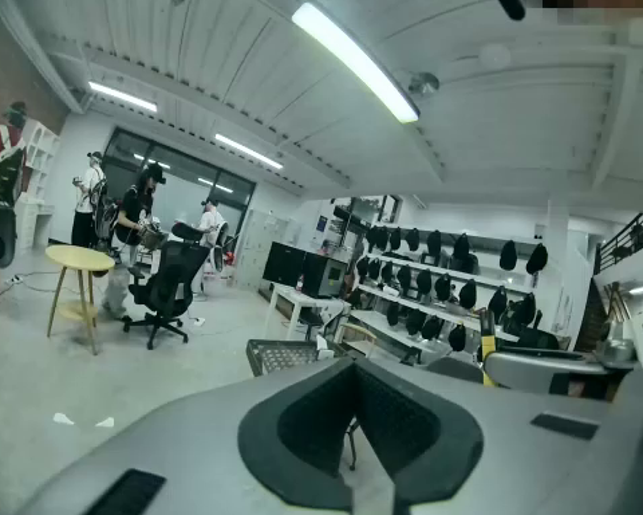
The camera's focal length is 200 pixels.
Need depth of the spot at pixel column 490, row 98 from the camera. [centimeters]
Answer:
106.4 centimeters
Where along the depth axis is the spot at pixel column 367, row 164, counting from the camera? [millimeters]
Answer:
3042 millimeters
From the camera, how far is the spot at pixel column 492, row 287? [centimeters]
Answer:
155.0 centimeters
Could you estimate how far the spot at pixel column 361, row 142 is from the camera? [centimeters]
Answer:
252.3 centimeters
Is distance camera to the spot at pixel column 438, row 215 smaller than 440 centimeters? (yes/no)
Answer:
no
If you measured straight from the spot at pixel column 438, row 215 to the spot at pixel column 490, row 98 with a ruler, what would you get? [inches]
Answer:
280.4 inches
